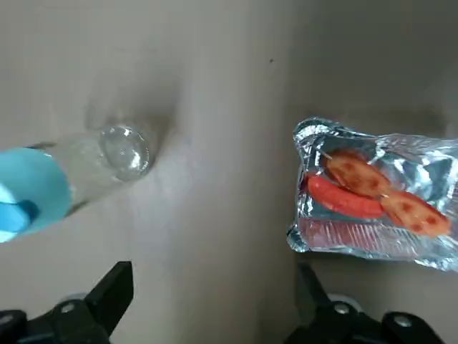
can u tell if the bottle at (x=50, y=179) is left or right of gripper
Confirmed: left.
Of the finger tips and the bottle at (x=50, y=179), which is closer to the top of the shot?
The bottle at (x=50, y=179) is closer to the top edge than the finger tips.
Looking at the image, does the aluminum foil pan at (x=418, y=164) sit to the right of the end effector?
Yes.
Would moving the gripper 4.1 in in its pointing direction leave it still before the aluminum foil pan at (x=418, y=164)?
Yes.
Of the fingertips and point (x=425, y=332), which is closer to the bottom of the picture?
Point (x=425, y=332) is nearer the bottom of the picture than the fingertips.
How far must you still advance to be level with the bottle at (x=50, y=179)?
0.062 m in the pointing direction.
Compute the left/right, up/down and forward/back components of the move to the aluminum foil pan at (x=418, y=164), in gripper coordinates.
It's 0.233 m to the right, 0.042 m up and 0.187 m forward.
